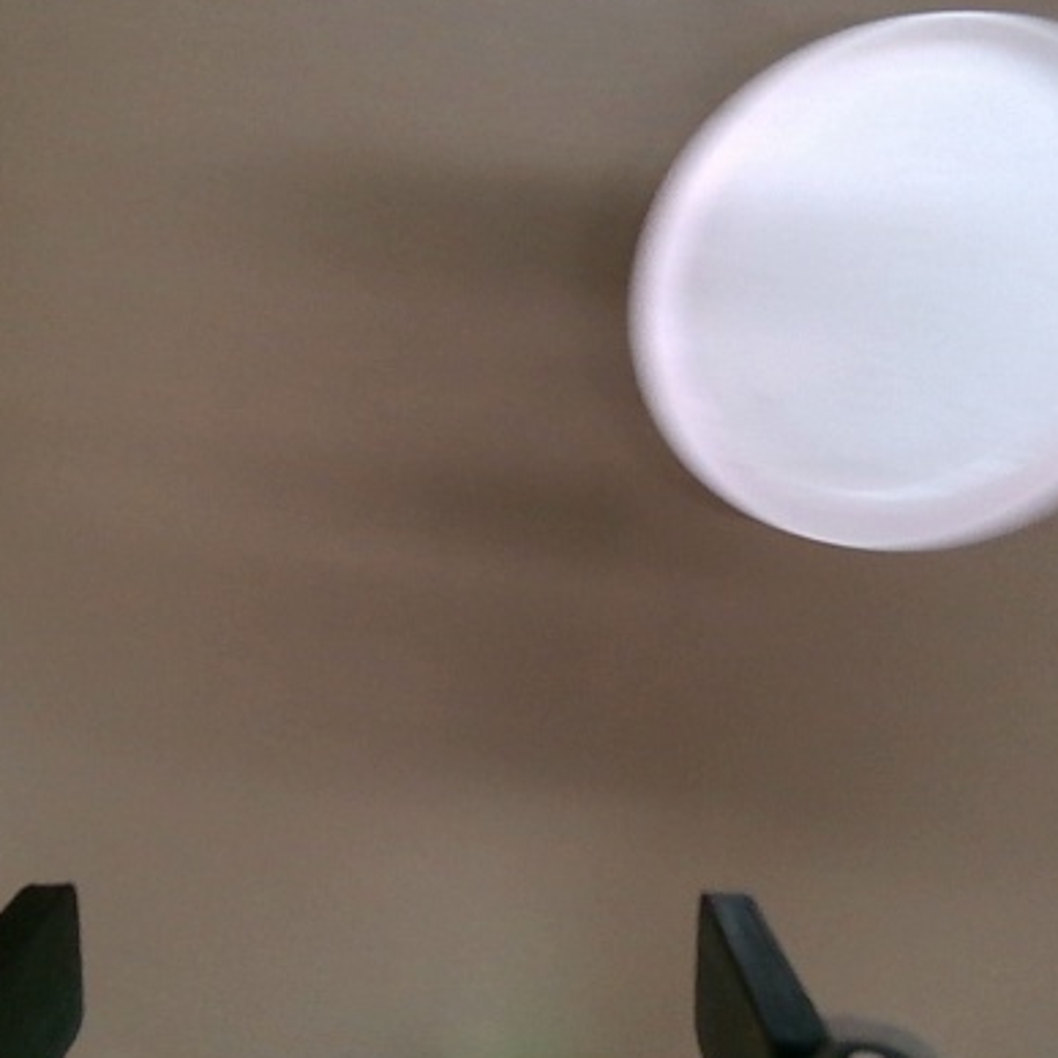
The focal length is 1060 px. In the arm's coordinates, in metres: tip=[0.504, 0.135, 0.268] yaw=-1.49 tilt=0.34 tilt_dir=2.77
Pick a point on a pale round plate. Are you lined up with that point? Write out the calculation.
Pale round plate: at (931, 282)
Where the gripper would land: (536, 401)
Gap right in the image ≈ 0.139 m
Gap up in the image ≈ 0.049 m
Image right, in the arm's axes = (cos(yaw), sin(yaw)) = (cos(-1.49), sin(-1.49)) = (0.081, -0.997)
Image up, in the arm's axes = (-sin(yaw), cos(yaw)) = (0.997, 0.081)
Move = gap right · image right + gap up · image up = 0.139 · (0.081, -0.997) + 0.049 · (0.997, 0.081) = (0.060, -0.135) m
Goal = tip + move = (0.504, 0.135) + (0.060, -0.135) = (0.564, 0.000) m
Distance to move = √(0.060² + (-0.135)²) = 0.148 m
Lined up (within 0.02 m)? 0.148 ≥ 0.02, so no
